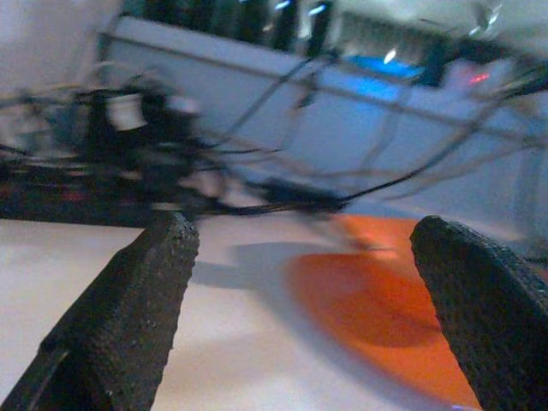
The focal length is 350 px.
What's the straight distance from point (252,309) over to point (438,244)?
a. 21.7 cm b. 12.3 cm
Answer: a.
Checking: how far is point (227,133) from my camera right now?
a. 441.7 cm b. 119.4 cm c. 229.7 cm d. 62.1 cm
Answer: d.
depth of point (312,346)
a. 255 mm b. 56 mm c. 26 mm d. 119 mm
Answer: a.
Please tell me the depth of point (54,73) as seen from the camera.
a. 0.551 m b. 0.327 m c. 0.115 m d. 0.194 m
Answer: a.
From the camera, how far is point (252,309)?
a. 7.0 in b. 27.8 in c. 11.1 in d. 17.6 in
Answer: c.
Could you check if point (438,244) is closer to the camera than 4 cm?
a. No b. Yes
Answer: a.
